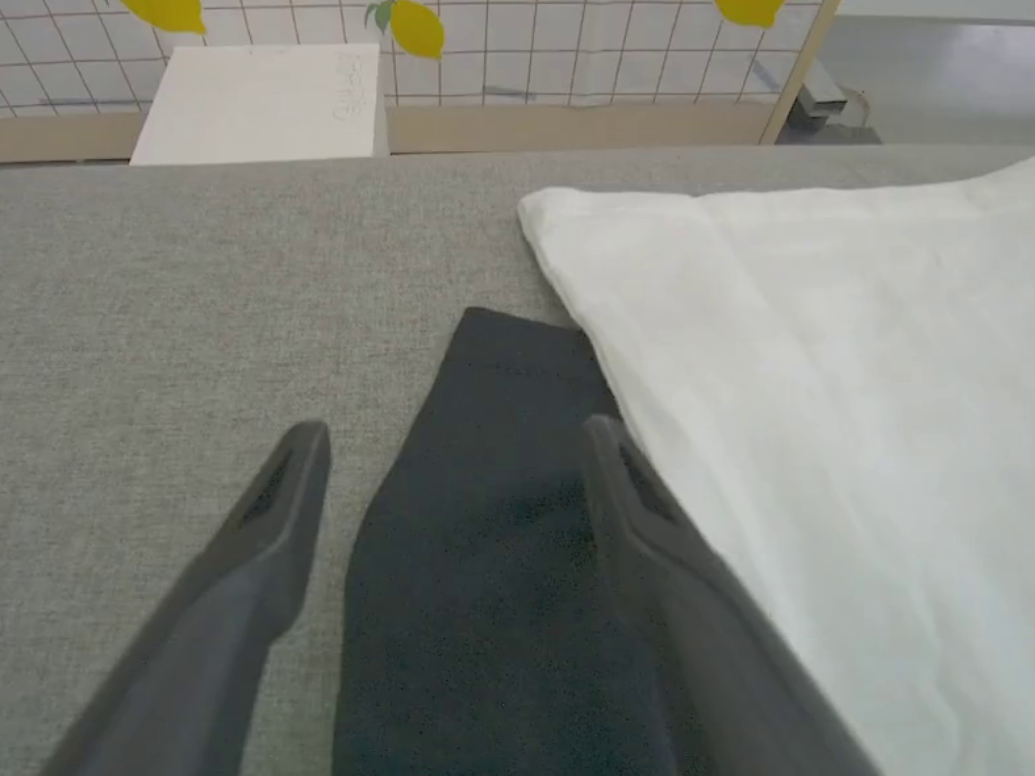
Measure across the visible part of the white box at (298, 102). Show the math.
Physical size ≈ 23.1 cm
Edges: (152, 106), (383, 101)
Size in the image = √((383 - 152)² + (106 - 101)²) = 231 px
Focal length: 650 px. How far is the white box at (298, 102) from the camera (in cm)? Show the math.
Depth = focal length × physical size / size in the image = 650 × 23.1 / 231 = 65.0 cm
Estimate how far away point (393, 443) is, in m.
0.18
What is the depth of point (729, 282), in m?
0.21
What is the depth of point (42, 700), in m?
0.14
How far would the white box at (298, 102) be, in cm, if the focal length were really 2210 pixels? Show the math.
Depth = focal length × physical size / size in the image = 2210 × 23.1 / 231 = 221.0 cm
